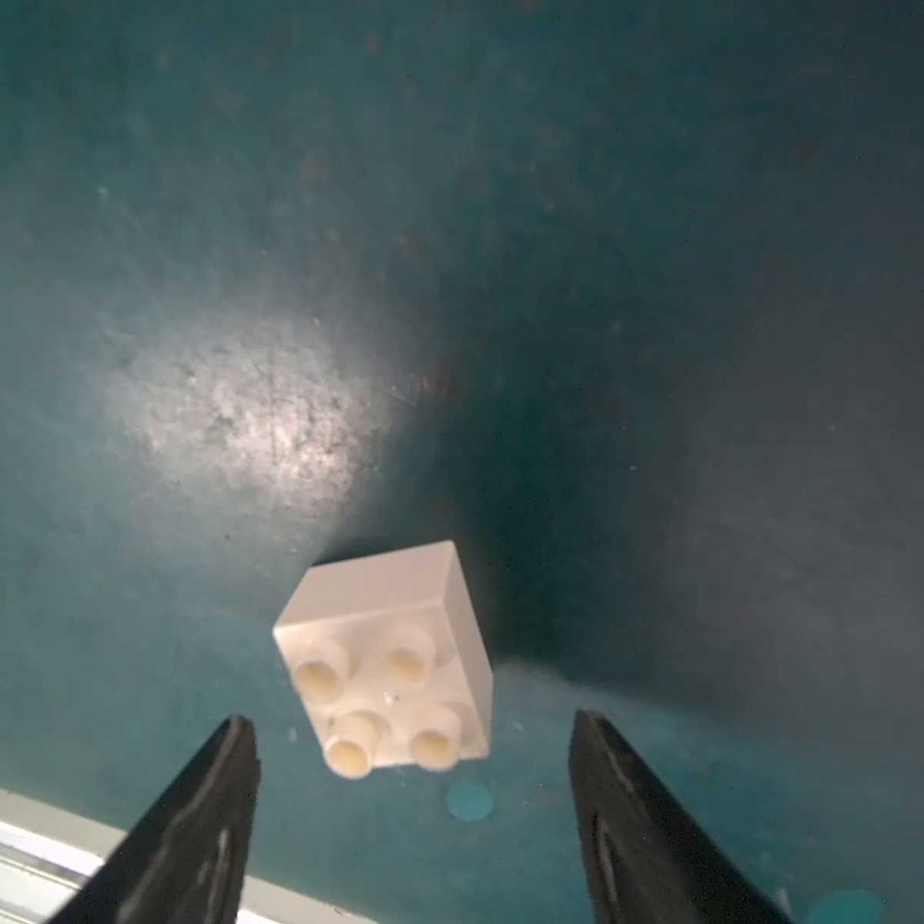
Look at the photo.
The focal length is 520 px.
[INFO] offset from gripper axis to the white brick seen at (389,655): 0.1 centimetres left / 2.0 centimetres up.
